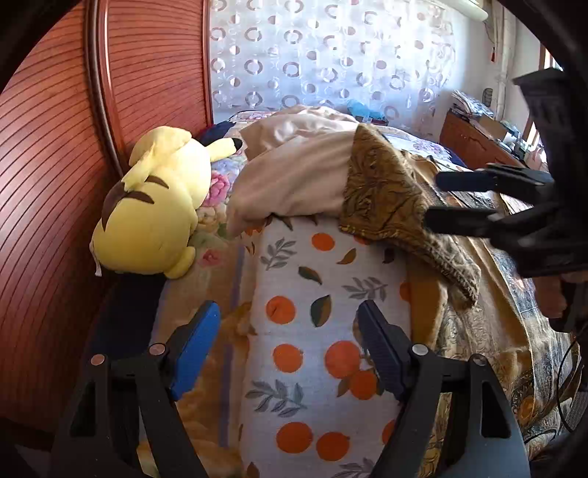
Estimate the camera's range to the brown-gold patterned cloth seen at (x=386, y=191). [meters] Use a full sentence.

The depth of the brown-gold patterned cloth seen at (x=386, y=191) is 0.175 m.

What's the depth to the cream garment seen at (x=294, y=173) in meters? Use a full sentence.

The estimated depth of the cream garment seen at (x=294, y=173) from the camera is 0.206 m.

how far is it the cream garment seen at (x=294, y=173) to the yellow plush toy seen at (x=154, y=206)
[meters] Use a full sentence.

The Euclidean distance from the cream garment seen at (x=294, y=173) to the yellow plush toy seen at (x=154, y=206) measures 0.280 m.

What's the distance to the surface at (x=376, y=71) from the camera position in meters? Use a full sentence.

The surface at (x=376, y=71) has a depth from the camera of 1.389 m.

